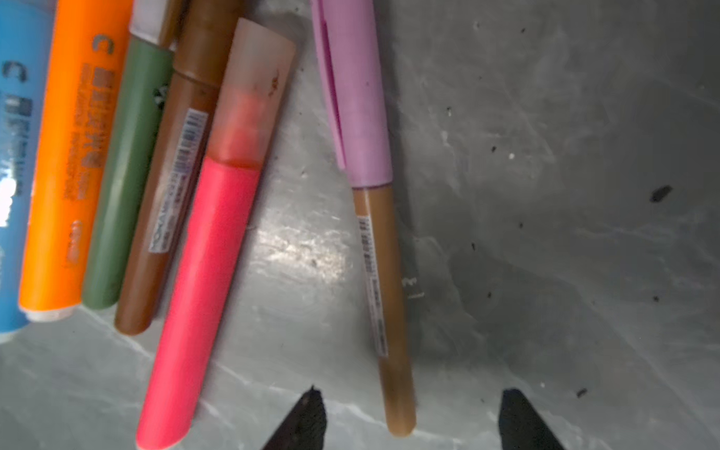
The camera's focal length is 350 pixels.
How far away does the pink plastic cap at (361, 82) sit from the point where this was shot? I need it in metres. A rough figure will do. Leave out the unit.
0.09

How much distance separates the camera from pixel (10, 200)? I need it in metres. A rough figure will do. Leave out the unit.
0.12

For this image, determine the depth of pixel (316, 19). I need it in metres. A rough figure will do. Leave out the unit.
0.10

